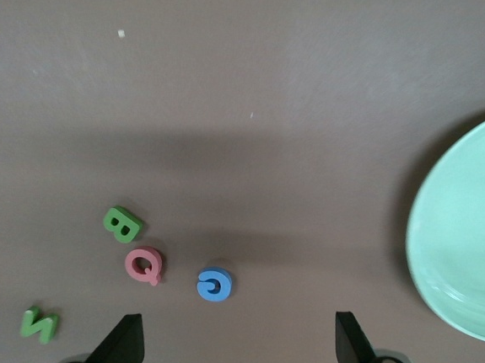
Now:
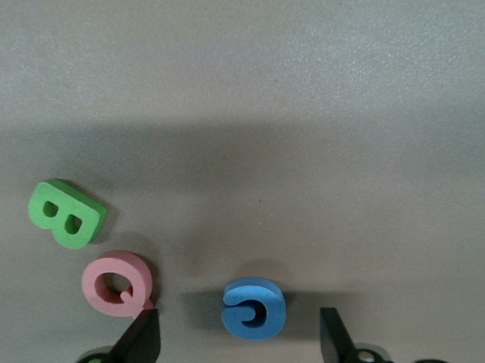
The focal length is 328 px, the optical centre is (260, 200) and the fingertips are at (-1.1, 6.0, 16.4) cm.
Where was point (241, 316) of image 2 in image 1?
[207, 287]
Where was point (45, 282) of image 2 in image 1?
[105, 259]
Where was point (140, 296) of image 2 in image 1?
[155, 271]
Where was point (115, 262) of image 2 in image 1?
[144, 252]
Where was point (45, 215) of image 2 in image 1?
[111, 224]
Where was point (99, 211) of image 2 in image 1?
[139, 225]
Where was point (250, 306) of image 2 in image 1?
[212, 282]
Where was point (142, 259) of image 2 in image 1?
[158, 252]
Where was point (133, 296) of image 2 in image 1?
[151, 271]
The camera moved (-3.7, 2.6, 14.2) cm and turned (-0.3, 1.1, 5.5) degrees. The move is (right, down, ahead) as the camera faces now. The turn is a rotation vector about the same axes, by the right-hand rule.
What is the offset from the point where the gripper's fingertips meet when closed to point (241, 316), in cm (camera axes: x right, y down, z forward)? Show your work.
In image 1: (207, 287)
Lens distortion: small
Corrected for the turn = (207, 287) rotated by (0.3, -1.1, -5.5) degrees = (209, 290)
Disparity in x = 209 - 241 = -32 px
Pixels from centre = 209 - 260 = -51 px
Depth = (focal length * move right - pixels from centre * move ahead) / disparity = (328 * (-3.7) - (-51) * 14.2) / (-32) = (-1213.6 - (-724.2)) / (-32) = -489.4 / (-32) = 15.3 cm
Right of the camera = (x - centre x) * depth / focal length = (241 - 260) * 15.3 / 328 = -0.9 cm
Down from the camera = (y - centre y) * depth / focal length = (316 - 200) * 15.3 / 328 = 5.4 cm
Offset = (right, down, depth) - fingertips = (-0.9, 5.4, 15.3) - (-1.1, 6.0, 16.4) = (0.2, -0.6, -1.1) cm
Between the fingers? yes
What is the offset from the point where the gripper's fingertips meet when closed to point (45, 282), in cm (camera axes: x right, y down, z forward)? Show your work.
In image 1: (105, 259)
Lens distortion: small
Corrected for the turn = (105, 259) rotated by (0.3, -1.1, -5.5) degrees = (104, 273)
Disparity in x = 104 - 45 = 59 px
Pixels from centre = 104 - 260 = -156 px
Depth = (focal length * move right - pixels from centre * move ahead) / disparity = (328 * (-3.7) - (-156) * 14.2) / 59 = (-1213.6 - (-2215.2)) / 59 = 1001.6 / 59 = 17.0 cm
Right of the camera: about -11.3 cm
Down from the camera: about 4.4 cm
Offset = (right, down, depth) - fingertips = (-11.3, 4.4, 17.0) - (-1.1, 6.0, 16.4) = (-10.2, -1.6, 0.6) cm
Between the fingers? no
